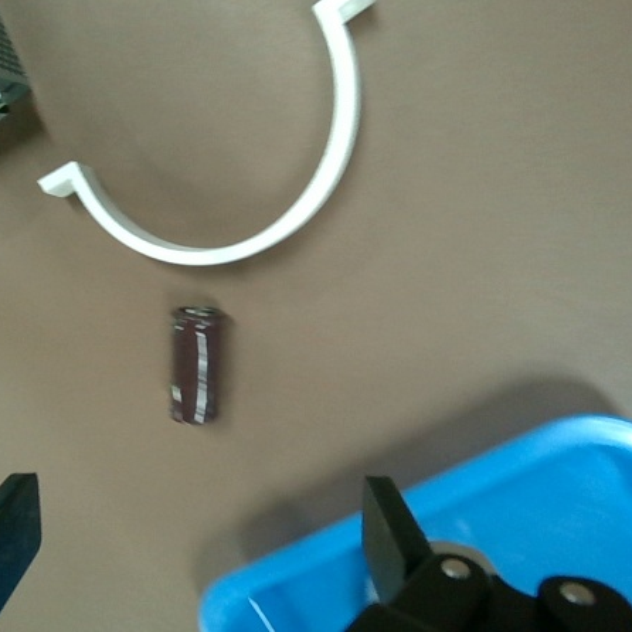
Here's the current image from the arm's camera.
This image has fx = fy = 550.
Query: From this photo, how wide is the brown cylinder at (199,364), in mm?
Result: 28 mm
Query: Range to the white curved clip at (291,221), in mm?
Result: 274 mm
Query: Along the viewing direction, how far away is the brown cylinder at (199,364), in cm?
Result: 30.1 cm
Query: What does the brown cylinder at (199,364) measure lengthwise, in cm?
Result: 6.5 cm
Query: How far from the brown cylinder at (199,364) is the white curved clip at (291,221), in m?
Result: 0.093 m
